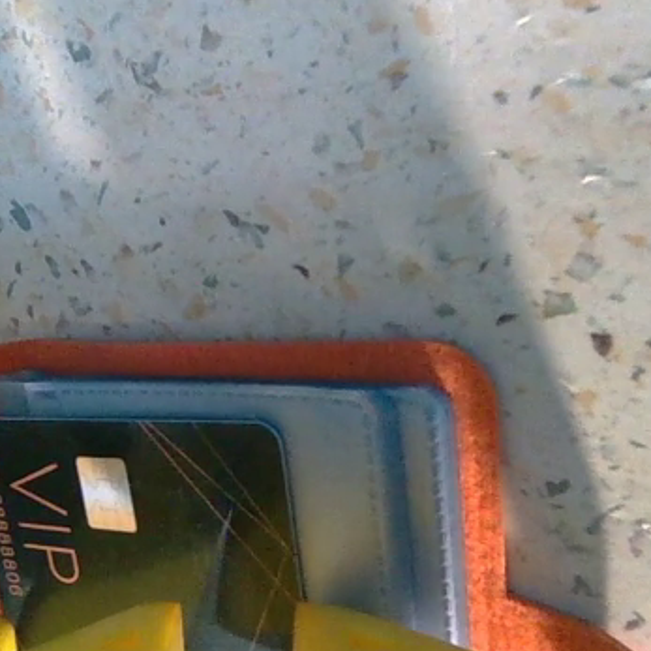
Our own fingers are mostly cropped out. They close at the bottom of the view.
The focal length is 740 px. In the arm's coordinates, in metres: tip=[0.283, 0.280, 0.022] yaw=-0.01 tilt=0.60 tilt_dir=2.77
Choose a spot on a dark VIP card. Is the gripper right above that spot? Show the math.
Dark VIP card: pixel (109, 514)
Going straight down, the gripper lands at: (255, 624)
Offset right in the picture ≈ -0.022 m
Offset up in the picture ≈ 0.012 m
Picture right, in the arm's axes = (cos(yaw), sin(yaw)) = (cos(-0.01), sin(-0.01)) = (1.000, -0.010)
Picture up, in the arm's axes = (-sin(yaw), cos(yaw)) = (0.010, 1.000)
Move = offset right × picture right + offset up × picture up = -0.022 × (1.000, -0.010) + 0.012 × (0.010, 1.000) = (-0.022, 0.012) m
Target = tip + move = (0.283, 0.280) + (-0.022, 0.012) = (0.261, 0.292) m
Length of the move = √((-0.022)² + 0.012²) = 0.025 m
Lined up (within 0.02 m)? 0.025 ≥ 0.02, so no
